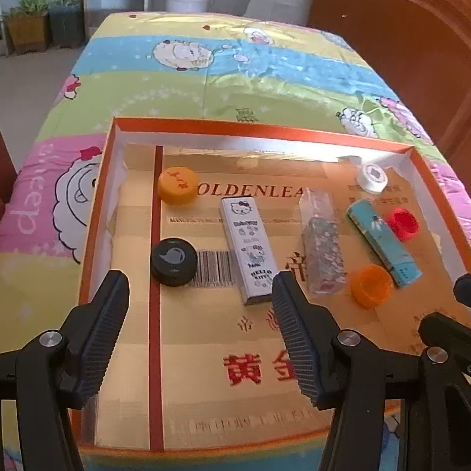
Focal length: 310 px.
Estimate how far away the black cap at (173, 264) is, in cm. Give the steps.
Real span ≈ 3.1 cm
Edge pixels: (173, 237), (173, 286)
Apparent span = 286 − 237 = 49 px
Depth = focal length × real span ÷ apparent span = 310 × 3.1 ÷ 49 = 19.6 cm
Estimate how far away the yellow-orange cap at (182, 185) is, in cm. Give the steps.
Real span ≈ 2.9 cm
Edge pixels: (157, 185), (198, 185)
Apparent span = 198 − 157 = 41 px
Depth = focal length × real span ÷ apparent span = 310 × 2.9 ÷ 41 = 21.9 cm
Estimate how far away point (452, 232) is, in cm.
21.8
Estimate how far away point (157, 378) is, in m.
0.14
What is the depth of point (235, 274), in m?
0.20
